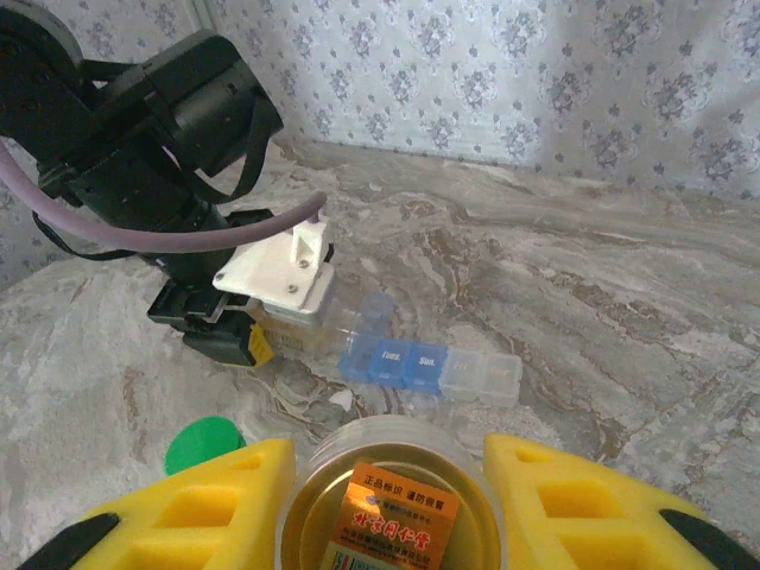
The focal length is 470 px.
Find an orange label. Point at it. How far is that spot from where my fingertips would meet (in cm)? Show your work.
Where the fingertips would meet: pixel (386, 461), depth ~ 9.3 cm
Orange label: pixel (394, 519), depth ~ 7.5 cm
Forward = object depth - fingertip depth = 7.5 - 9.3 = -1.8 cm
Right of the fingertips ~ 0.1 cm
Down from the fingertips ~ 0.3 cm
Distance = sqrt(forward**2 + right**2 + down**2) = sqrt((-1.8)**2 + 0.1**2 + 0.3**2) = 1.8 cm
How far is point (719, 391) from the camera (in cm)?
32.8
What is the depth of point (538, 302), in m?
0.43
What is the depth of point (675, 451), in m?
0.30
